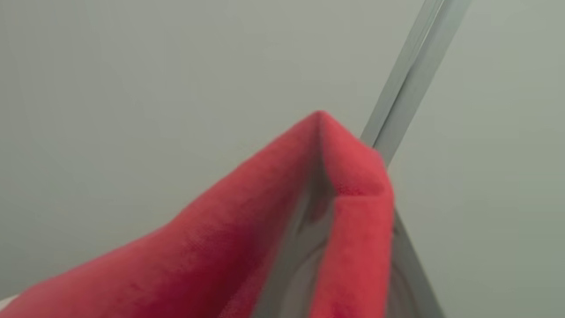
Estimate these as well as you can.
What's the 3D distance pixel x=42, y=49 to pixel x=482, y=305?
They're about 86.3 cm apart.
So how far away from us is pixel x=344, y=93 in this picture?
About 63.0 cm from the camera.
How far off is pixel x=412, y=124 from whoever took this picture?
The camera is 67.9 cm from pixel x=412, y=124.
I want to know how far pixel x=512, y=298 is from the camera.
About 87.5 cm from the camera.
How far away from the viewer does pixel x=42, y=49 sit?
I'd say 52.3 cm.
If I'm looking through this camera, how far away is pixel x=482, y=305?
86.5 cm or so.
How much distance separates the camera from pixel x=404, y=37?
61.5 cm, roughly.
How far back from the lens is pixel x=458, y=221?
Close to 77.3 cm.
